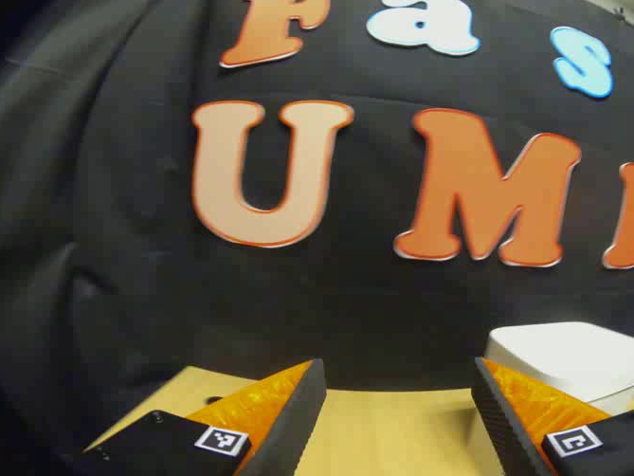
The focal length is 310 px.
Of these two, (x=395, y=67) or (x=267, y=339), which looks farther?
(x=267, y=339)

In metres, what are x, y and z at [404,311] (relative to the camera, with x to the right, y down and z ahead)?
(0.168, 0.167, 0.568)

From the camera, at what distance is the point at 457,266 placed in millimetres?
538

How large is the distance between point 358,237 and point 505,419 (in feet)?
1.619

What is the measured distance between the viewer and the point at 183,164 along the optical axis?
0.623 metres

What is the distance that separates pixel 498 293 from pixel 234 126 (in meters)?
0.671

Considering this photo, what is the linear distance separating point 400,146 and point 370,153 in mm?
59

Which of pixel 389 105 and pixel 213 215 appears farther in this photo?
pixel 213 215

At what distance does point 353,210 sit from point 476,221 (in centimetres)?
23.8

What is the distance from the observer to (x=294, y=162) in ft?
1.835

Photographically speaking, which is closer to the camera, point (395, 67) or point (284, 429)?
point (284, 429)

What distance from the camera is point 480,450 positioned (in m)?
0.325

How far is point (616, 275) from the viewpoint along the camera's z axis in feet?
1.543

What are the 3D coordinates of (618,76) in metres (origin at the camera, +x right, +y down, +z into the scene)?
(0.788, -0.540, 0.401)

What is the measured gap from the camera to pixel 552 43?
435 mm

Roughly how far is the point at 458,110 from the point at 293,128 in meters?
0.327

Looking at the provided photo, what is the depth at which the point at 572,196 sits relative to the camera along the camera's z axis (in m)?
0.475

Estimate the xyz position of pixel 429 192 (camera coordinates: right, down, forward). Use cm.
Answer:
(20.6, -9.6, 52.6)

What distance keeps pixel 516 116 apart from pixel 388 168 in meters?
0.309

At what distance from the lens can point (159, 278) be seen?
616 mm

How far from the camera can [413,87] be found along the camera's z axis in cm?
51.3
